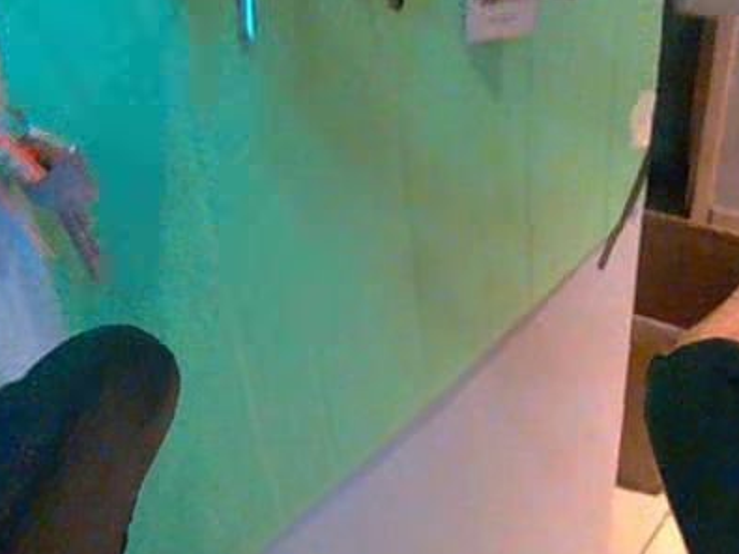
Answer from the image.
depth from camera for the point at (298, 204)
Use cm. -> 32.6 cm
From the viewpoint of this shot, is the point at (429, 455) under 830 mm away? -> yes
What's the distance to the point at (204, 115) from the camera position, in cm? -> 27.6 cm
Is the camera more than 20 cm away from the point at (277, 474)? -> yes
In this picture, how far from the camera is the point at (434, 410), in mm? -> 470 mm
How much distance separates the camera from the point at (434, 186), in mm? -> 402 mm
